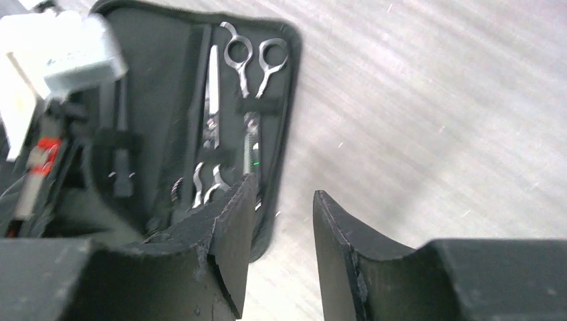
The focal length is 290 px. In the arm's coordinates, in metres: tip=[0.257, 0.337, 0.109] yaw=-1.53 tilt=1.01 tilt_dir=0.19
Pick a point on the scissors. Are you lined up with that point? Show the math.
Scissors: at (253, 116)
Spot straight below the gripper: (309, 194)
Gap right in the image ≈ -0.049 m
Gap up in the image ≈ 0.069 m
Image right, in the arm's axes = (cos(yaw), sin(yaw)) = (cos(-1.53), sin(-1.53)) = (0.041, -0.999)
Image up, in the arm's axes = (-sin(yaw), cos(yaw)) = (0.999, 0.041)
Move = gap right × image right + gap up × image up = -0.049 × (0.041, -0.999) + 0.069 × (0.999, 0.041) = (0.067, 0.052) m
Goal = tip + move = (0.257, 0.337) + (0.067, 0.052) = (0.324, 0.389) m
Length of the move = √(0.067² + 0.052²) = 0.085 m
Lined up (within 0.02 m)? 0.085 ≥ 0.02, so no
